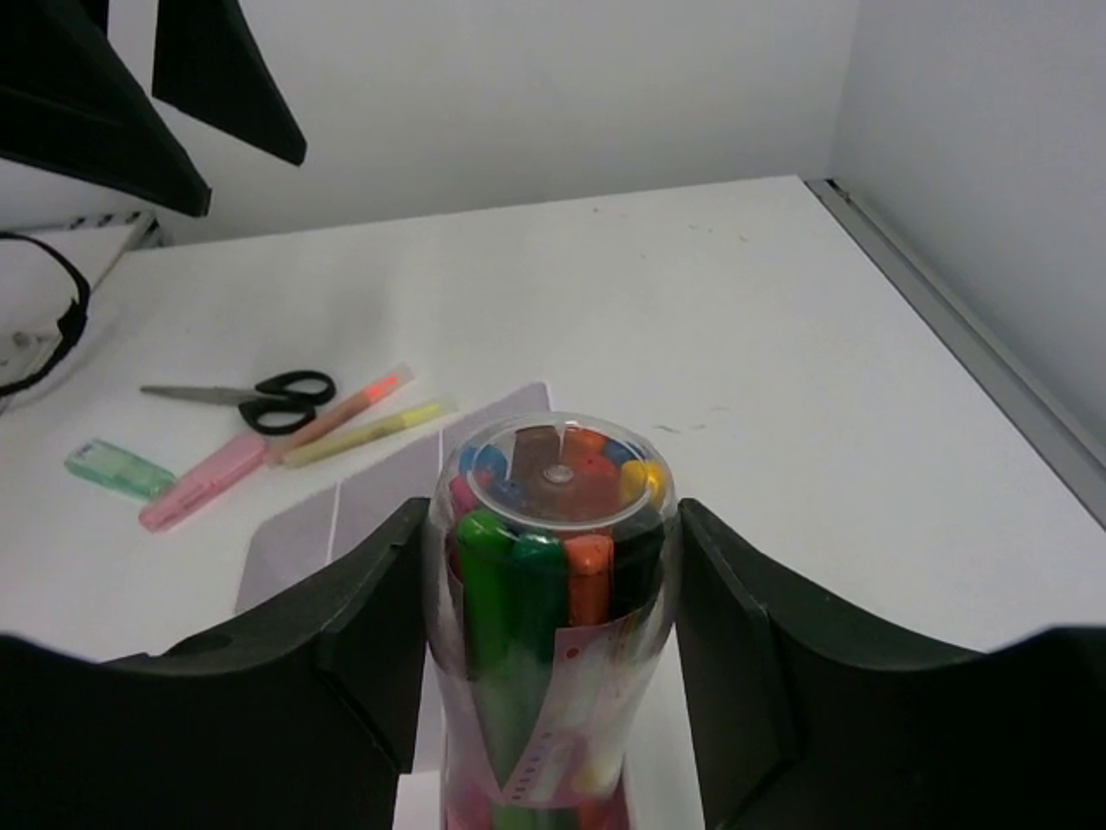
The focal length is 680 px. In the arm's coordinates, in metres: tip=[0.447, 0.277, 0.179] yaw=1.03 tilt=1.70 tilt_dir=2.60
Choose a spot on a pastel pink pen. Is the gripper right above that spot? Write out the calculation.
Pastel pink pen: at (377, 389)
Going straight down, the gripper lands at: (552, 522)
Gap right in the image: about -0.139 m
Gap up in the image: about 0.282 m
Image right, in the arm's axes = (cos(yaw), sin(yaw)) = (cos(1.03), sin(1.03)) = (0.515, 0.857)
Image up, in the arm's axes = (-sin(yaw), cos(yaw)) = (-0.857, 0.515)
Move = gap right * image right + gap up * image up = -0.139 * (0.515, 0.857) + 0.282 * (-0.857, 0.515) = (-0.313, 0.026) m
Target = tip + move = (0.447, 0.277) + (-0.313, 0.026) = (0.134, 0.303) m
Length of the move = sqrt((-0.313)^2 + 0.026^2) = 0.314 m
Lined up (within 0.02 m)? 0.314 >= 0.02, so no
